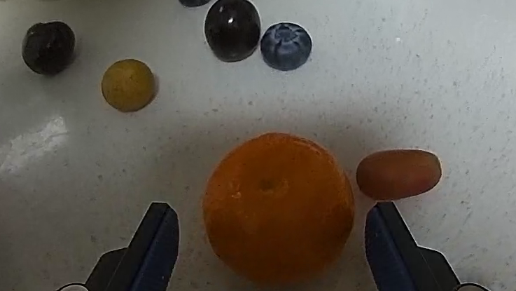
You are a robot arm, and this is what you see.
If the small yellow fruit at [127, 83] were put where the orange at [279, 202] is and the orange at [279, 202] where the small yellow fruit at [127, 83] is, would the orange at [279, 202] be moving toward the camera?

no

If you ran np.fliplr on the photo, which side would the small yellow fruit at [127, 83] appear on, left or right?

right

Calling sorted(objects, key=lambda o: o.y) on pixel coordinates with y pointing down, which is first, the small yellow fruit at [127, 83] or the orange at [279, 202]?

the small yellow fruit

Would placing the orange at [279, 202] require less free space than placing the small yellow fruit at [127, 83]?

no

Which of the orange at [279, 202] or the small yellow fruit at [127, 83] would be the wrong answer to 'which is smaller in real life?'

the orange

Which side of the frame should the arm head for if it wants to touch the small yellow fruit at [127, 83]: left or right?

left

